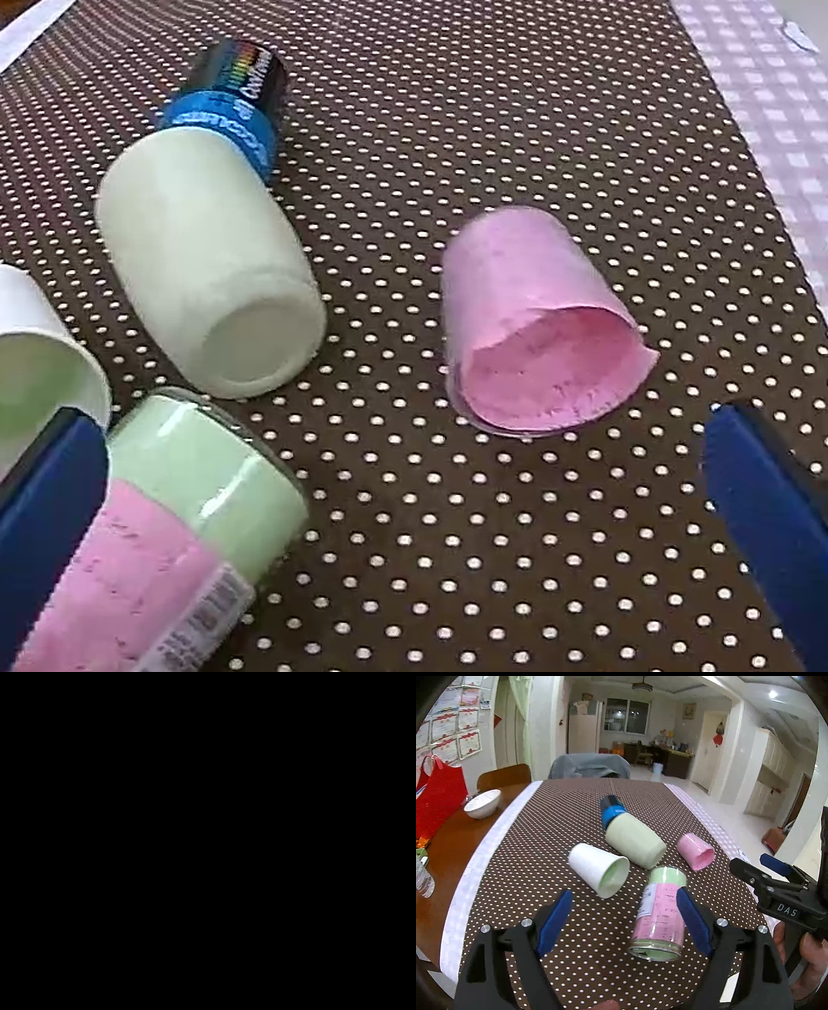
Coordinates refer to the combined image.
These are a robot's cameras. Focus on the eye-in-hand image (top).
the depth at the white paper cup seen at (13, 370)? Answer in a sentence.
=> From the look of it, the white paper cup seen at (13, 370) is 26.6 centimetres from the camera.
is the pale green cup seen at (208, 279) further away than 10 centimetres from cam
(Y/N)
=> Y
What distance separates the pink cup seen at (538, 327) from the camera? Answer in a sentence.
=> The distance between the lens and the pink cup seen at (538, 327) is 24.5 centimetres.
Judging by depth only, is the surface at (725, 119) nearer to the viewer than the surface at (496, 492)? (Y/N)
=> N
Depth estimate for the surface at (823, 266), please. Tell me briefly.
=> The surface at (823, 266) is at a depth of 30.7 centimetres.
From where this photo was taken, how far away is the surface at (552, 455)? Answer in a sentence.
=> The estimated depth of the surface at (552, 455) from the camera is 26.6 centimetres.
Estimate the real-world distance between the white paper cup seen at (13, 370) and the pink cup seen at (538, 327). Answer in a sentence.
=> The distance separating the white paper cup seen at (13, 370) and the pink cup seen at (538, 327) is roughly 20.2 centimetres.
Find the depth of the surface at (16, 68). Answer in a sentence.
=> The surface at (16, 68) has a depth from the camera of 58.0 centimetres.
